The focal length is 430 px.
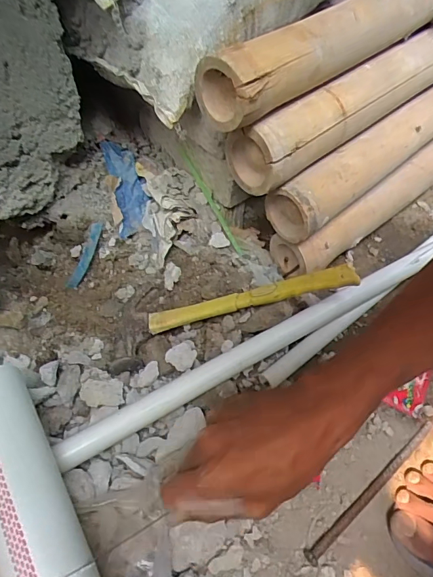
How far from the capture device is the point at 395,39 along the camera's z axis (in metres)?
0.524

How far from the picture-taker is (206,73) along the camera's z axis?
0.379 m

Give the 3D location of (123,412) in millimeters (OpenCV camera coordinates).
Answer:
(-90, 119, 408)

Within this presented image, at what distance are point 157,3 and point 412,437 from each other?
0.519 metres

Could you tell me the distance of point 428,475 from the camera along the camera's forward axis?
0.419 metres

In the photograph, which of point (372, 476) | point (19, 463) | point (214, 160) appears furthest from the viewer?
point (214, 160)

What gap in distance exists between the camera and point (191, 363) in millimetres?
461

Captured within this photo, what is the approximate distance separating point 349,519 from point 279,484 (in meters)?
0.168

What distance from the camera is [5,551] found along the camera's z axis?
11.33 inches

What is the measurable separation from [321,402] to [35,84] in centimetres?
42.7

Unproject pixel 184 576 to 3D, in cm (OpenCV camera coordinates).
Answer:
(-2.7, 24.3, 35.9)

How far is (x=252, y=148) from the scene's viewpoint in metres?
0.437

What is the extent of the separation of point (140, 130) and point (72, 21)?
0.666 ft

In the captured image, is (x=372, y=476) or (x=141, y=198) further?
(x=141, y=198)

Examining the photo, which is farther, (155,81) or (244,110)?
(155,81)

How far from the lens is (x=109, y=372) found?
0.454 m

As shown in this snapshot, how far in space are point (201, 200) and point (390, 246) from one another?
285mm

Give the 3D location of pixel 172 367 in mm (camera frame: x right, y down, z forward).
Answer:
(-49, 87, 467)

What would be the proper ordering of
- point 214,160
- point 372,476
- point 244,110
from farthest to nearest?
point 214,160
point 372,476
point 244,110

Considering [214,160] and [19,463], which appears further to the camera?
[214,160]

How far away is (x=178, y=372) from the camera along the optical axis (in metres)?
0.464

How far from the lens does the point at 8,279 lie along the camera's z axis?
574 millimetres

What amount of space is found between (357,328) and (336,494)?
0.653 feet
